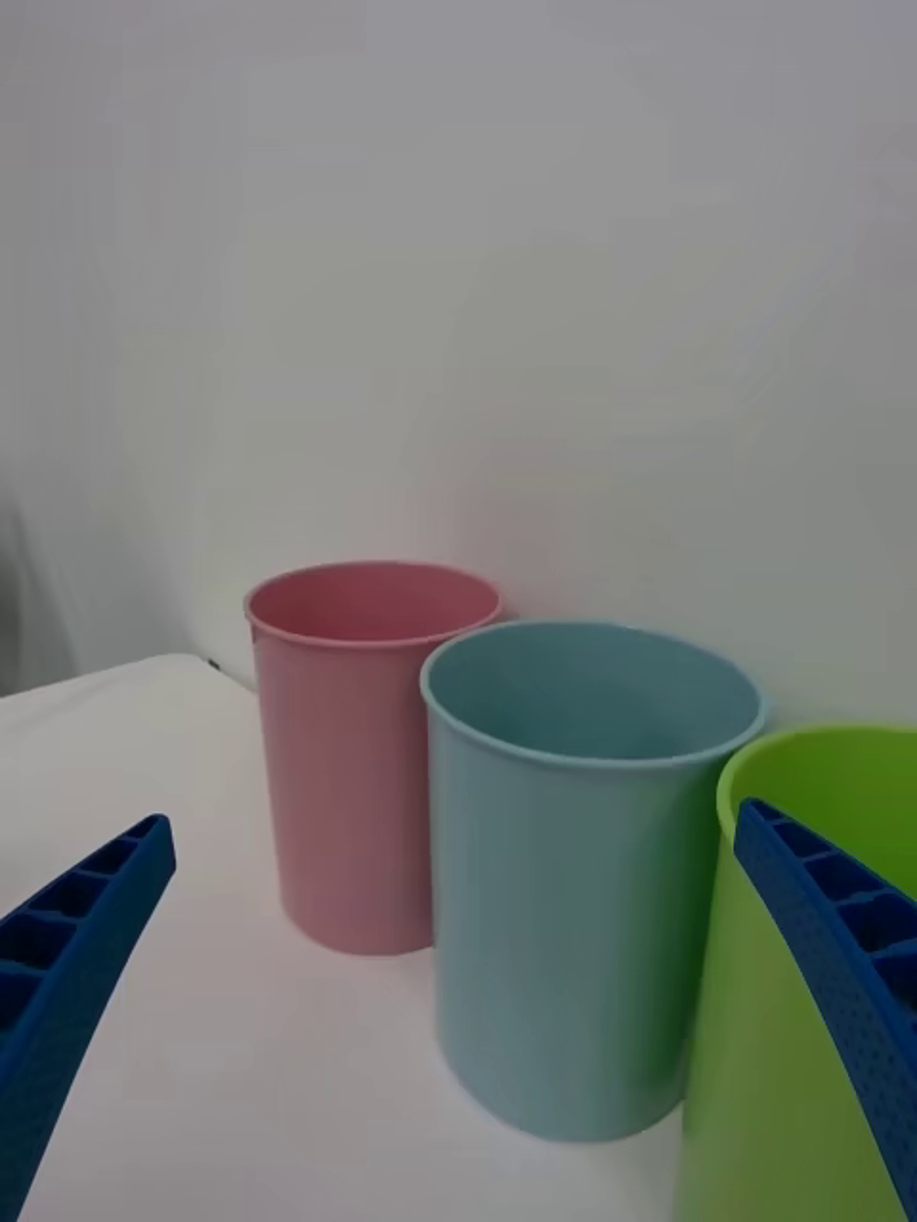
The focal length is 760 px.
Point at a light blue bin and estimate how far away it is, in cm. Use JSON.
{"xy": [574, 812], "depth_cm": 30.3}
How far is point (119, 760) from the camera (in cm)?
72.0
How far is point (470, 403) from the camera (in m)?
0.502
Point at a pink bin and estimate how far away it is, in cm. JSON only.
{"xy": [342, 711], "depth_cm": 42.2}
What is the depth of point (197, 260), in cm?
72.2
